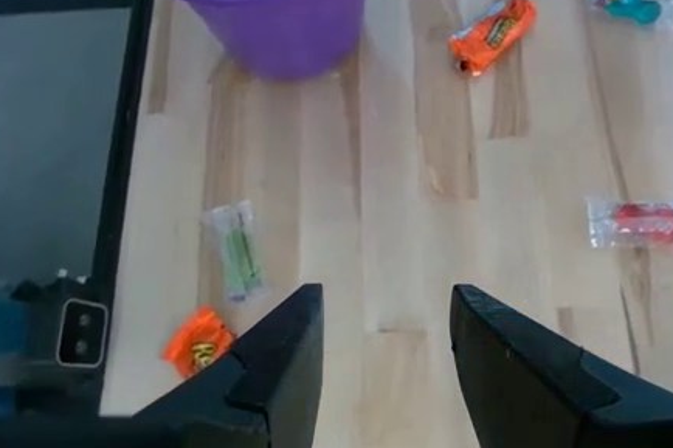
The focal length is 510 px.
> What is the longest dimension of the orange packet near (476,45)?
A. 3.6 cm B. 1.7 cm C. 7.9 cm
C
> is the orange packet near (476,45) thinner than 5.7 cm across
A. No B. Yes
B
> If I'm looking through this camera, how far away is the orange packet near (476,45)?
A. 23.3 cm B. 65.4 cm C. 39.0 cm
C
